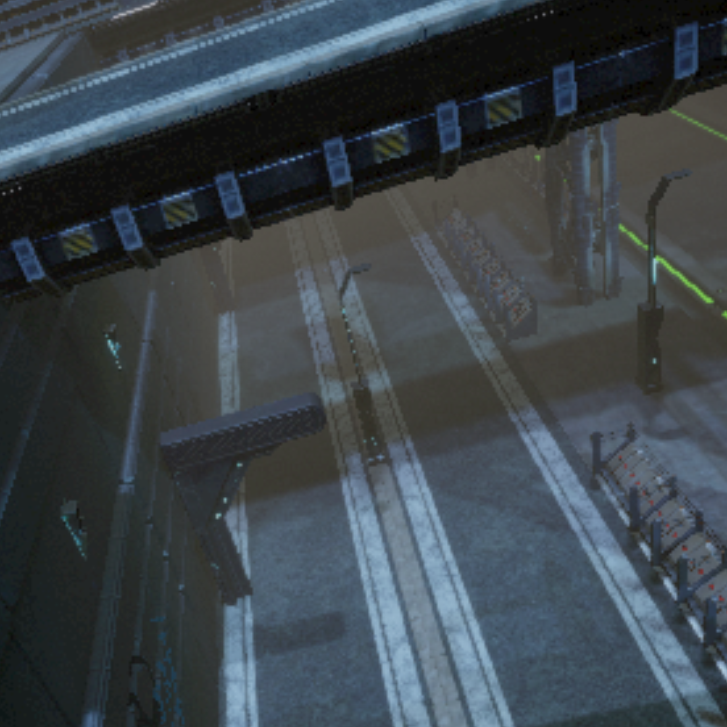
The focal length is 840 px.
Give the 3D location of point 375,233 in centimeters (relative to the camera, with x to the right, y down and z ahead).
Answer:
(26, -550, 3973)

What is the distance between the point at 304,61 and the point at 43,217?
3748mm

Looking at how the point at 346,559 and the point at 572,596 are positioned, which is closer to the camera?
the point at 572,596

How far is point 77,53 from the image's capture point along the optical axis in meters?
21.3

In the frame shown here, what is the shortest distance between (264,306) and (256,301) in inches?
32.5

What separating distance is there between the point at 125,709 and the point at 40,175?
7171 millimetres

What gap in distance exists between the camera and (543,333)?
28.6 metres

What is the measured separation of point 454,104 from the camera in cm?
1069

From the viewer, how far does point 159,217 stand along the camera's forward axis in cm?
1077

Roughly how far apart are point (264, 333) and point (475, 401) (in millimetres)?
10618

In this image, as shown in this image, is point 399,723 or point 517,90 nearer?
point 517,90

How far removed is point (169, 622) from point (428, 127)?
9326 mm

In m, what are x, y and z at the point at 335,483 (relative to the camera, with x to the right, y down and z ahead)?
(-0.84, 3.44, 23.76)

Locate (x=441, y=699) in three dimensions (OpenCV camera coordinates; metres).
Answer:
(1.57, 6.78, 16.48)

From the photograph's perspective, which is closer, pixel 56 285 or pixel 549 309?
pixel 56 285

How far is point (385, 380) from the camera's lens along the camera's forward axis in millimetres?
28175

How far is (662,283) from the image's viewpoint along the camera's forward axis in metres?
31.8

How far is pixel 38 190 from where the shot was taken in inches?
399

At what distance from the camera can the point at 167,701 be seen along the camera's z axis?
1305cm

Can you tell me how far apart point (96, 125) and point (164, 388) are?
1069 cm

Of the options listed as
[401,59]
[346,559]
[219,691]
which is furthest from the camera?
[346,559]

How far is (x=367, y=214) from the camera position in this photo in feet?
138

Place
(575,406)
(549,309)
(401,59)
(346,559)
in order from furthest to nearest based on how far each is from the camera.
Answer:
(549,309) → (575,406) → (346,559) → (401,59)
